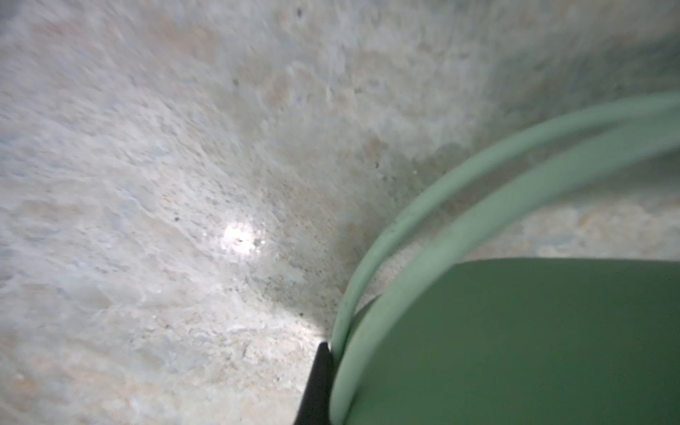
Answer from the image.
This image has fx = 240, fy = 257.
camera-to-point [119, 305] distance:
4.1 inches.
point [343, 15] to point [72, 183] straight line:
4.3 inches.
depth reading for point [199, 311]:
4.0 inches.
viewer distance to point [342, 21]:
2.6 inches.
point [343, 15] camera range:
2.6 inches.
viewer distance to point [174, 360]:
4.4 inches.
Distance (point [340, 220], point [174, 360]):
4.0 inches.
